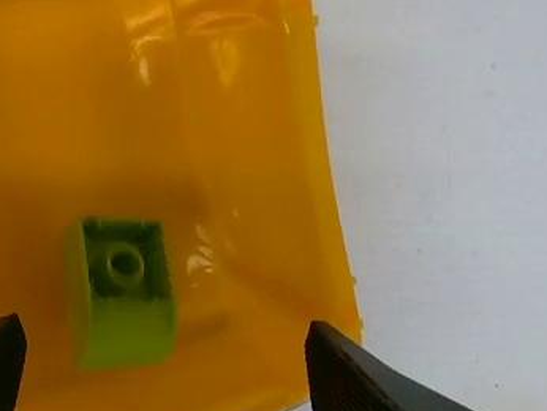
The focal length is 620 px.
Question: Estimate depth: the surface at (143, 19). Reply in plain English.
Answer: Seen from the camera, the surface at (143, 19) lies at a depth of 21.1 centimeters.

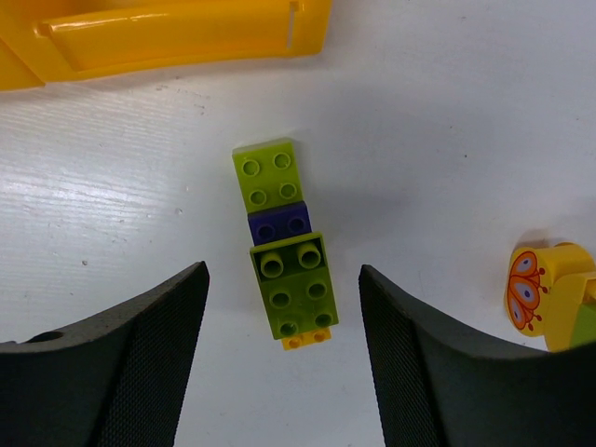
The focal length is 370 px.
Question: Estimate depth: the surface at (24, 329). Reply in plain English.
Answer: Seen from the camera, the surface at (24, 329) lies at a depth of 22.0 centimeters.

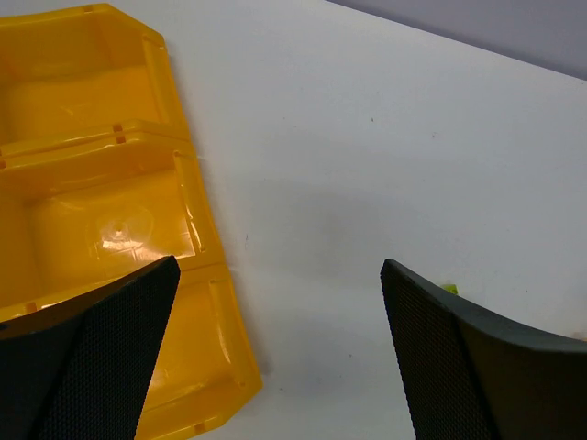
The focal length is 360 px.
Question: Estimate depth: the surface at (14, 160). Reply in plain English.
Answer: Seen from the camera, the surface at (14, 160) lies at a depth of 27.0 centimeters.

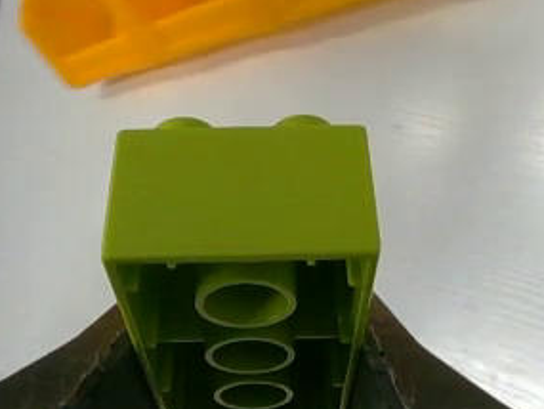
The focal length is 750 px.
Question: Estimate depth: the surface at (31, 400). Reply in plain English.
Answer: Seen from the camera, the surface at (31, 400) lies at a depth of 8.7 centimeters.

